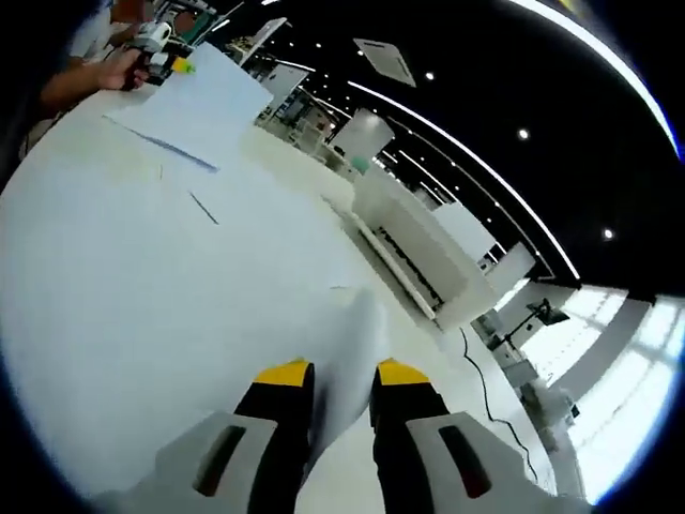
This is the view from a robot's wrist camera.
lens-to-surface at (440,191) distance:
512 centimeters
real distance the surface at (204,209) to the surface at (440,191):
585 centimeters
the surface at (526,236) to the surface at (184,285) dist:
562 centimeters
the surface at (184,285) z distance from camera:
12 centimeters
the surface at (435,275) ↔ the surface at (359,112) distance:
571 centimeters
